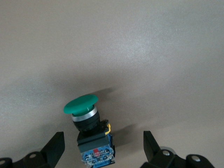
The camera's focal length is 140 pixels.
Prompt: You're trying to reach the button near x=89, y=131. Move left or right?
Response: Going by the photo, left.

